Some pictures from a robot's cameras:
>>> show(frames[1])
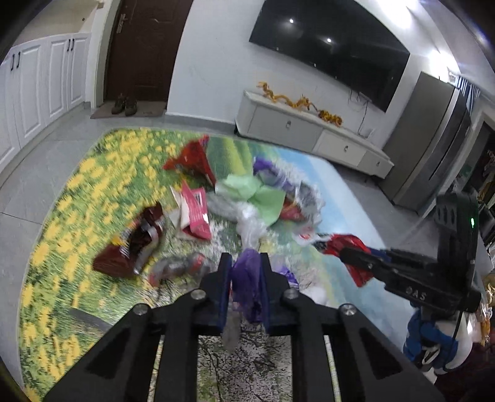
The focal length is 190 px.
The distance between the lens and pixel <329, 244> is twenty centimetres.
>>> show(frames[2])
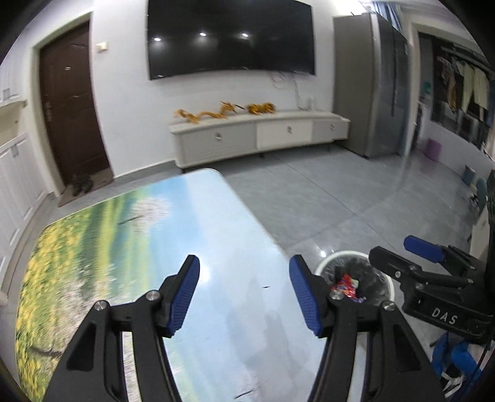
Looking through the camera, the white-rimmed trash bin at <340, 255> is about forty-nine centimetres away.
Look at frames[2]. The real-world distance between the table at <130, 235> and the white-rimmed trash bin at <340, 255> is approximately fifty-three centimetres.
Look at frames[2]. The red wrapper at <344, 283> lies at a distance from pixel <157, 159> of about one hundred sixty-one centimetres.
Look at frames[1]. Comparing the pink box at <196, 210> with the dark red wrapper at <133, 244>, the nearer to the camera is the dark red wrapper.
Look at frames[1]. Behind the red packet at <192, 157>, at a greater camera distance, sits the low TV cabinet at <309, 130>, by one hundred twelve centimetres.
